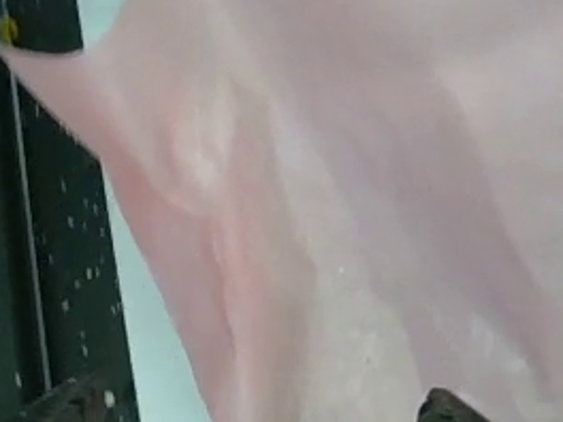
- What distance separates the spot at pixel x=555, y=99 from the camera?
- approximately 25.1 cm
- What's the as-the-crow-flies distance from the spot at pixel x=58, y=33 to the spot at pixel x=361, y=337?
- approximately 17.3 cm
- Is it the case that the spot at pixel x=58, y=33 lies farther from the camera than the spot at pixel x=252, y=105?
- yes
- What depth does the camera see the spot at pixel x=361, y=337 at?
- approximately 22.5 cm
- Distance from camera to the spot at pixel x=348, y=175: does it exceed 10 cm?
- yes
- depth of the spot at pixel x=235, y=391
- approximately 23.7 cm
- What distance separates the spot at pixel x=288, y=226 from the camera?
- approximately 24.5 cm
